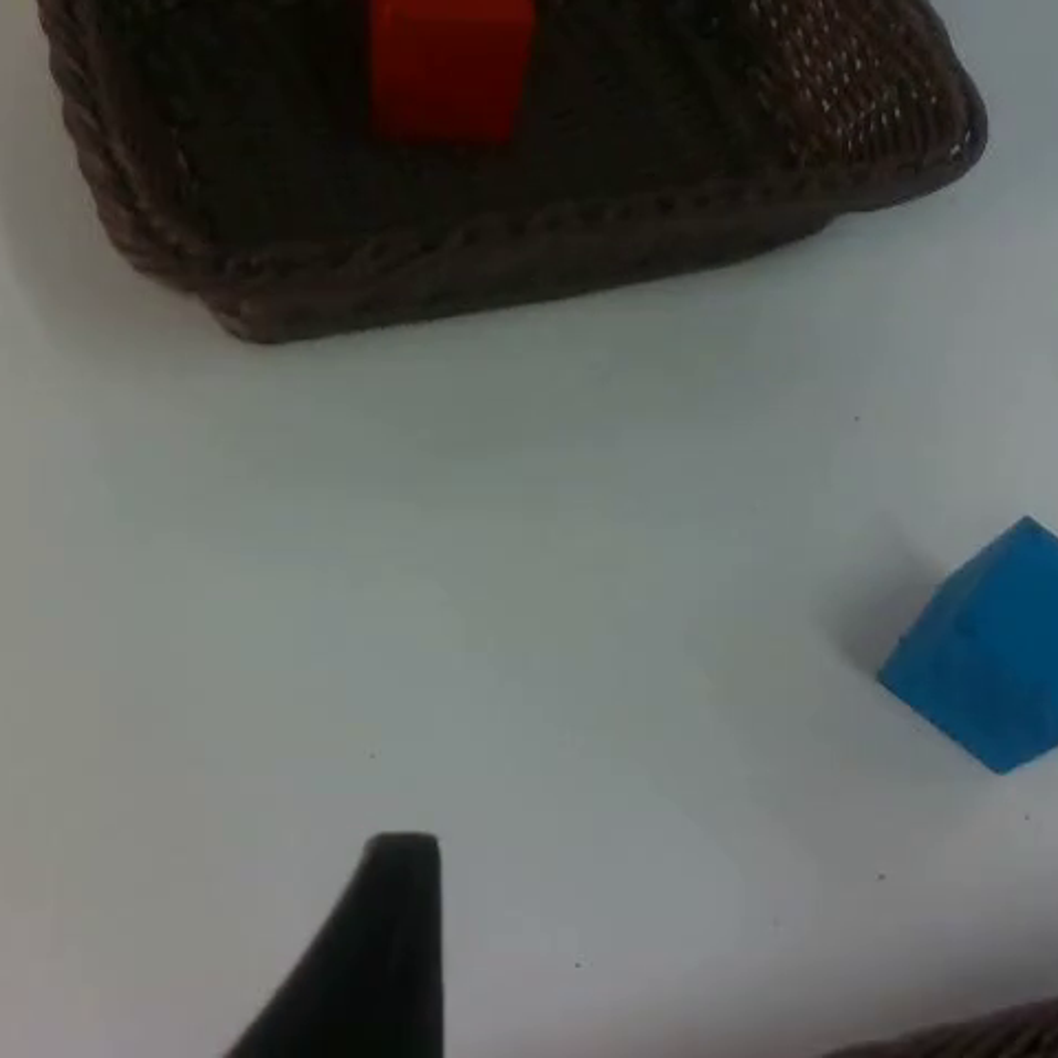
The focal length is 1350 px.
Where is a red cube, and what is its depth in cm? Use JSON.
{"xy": [448, 67], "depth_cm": 44.5}
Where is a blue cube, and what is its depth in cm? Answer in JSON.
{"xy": [1019, 640], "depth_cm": 39.3}
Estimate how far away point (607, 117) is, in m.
0.503
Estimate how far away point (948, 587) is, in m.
0.436
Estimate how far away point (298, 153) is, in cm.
47.0
